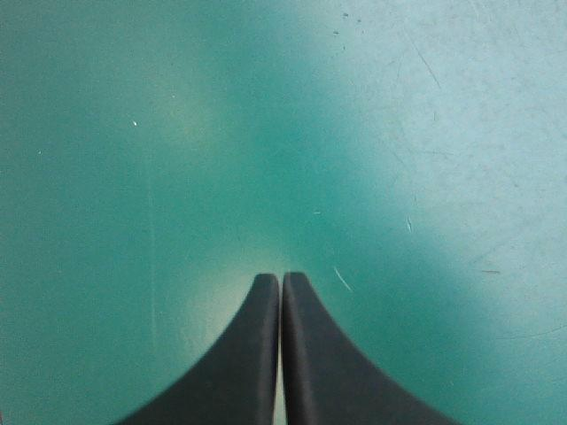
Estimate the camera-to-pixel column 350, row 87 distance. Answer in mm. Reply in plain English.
The depth is 296 millimeters.
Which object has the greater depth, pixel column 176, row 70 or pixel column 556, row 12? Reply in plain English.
My answer is pixel column 176, row 70.
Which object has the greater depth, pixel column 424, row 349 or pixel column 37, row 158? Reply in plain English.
Pixel column 37, row 158 is the more distant one.
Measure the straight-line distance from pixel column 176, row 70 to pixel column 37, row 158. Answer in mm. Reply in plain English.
Best guess: 147 millimeters.
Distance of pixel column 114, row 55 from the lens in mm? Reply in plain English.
The depth is 363 millimeters.
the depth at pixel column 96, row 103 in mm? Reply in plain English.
Roughly 364 millimeters.
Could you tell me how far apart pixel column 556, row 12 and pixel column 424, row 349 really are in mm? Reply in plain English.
Looks like 214 millimeters.
